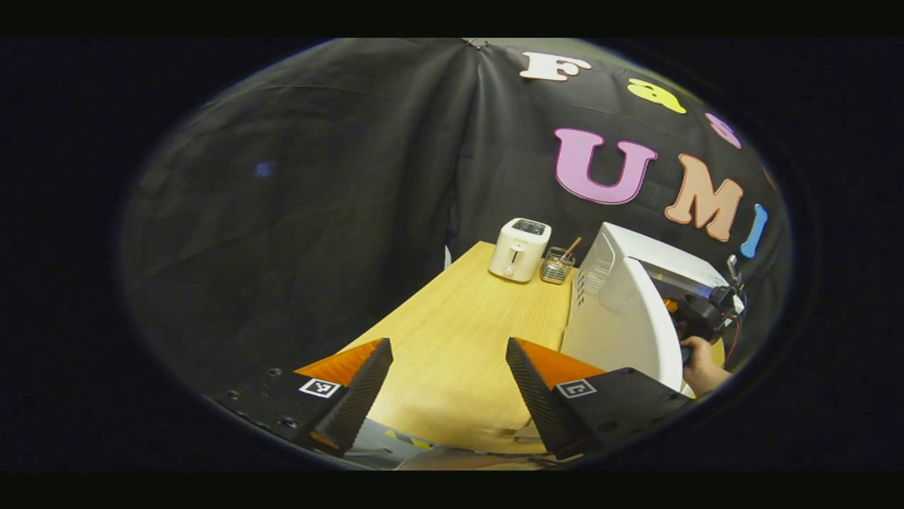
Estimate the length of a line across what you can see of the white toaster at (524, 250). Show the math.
Real span ≈ 12.6 cm
Edge pixels: (496, 242), (542, 256)
Span in pixels = √((542 - 496)² + (256 - 242)²) = 48 px
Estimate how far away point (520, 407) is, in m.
0.264
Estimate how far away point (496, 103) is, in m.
0.586
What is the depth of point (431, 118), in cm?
53.1
